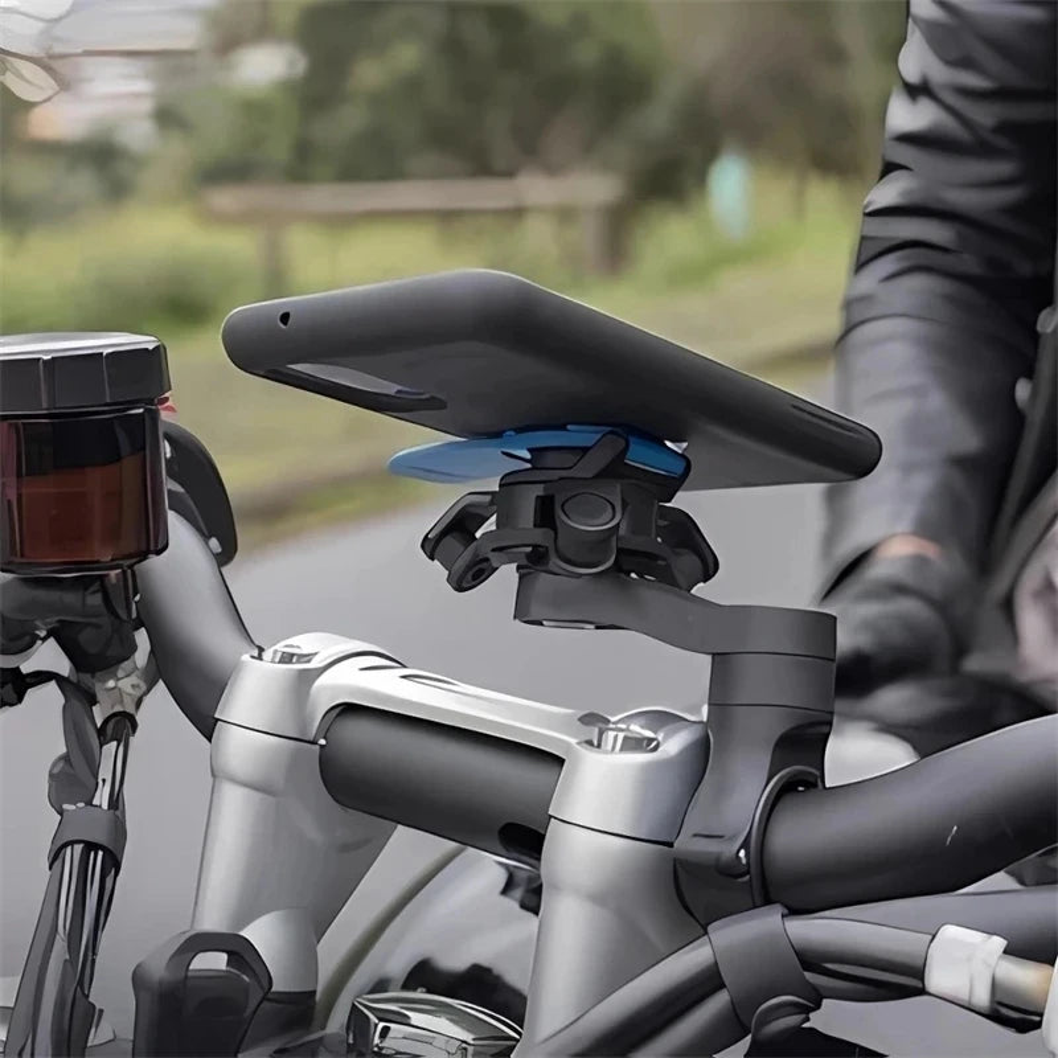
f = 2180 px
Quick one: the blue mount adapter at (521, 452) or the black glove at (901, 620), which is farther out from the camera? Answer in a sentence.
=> Depth comparison of the black glove at (901, 620) and the blue mount adapter at (521, 452): the farther is the black glove.
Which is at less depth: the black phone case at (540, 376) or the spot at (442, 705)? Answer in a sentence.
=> Between the black phone case at (540, 376) and the spot at (442, 705), the one more in the foreground is the black phone case at (540, 376).
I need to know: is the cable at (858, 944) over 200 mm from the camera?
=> yes
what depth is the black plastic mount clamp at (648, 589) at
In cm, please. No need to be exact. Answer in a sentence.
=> The distance between the lens and the black plastic mount clamp at (648, 589) is 46 cm.
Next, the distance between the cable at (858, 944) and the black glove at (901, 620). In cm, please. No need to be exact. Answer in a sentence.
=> As the crow flies, the cable at (858, 944) to the black glove at (901, 620) is 26 cm.
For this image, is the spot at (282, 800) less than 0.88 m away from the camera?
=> yes
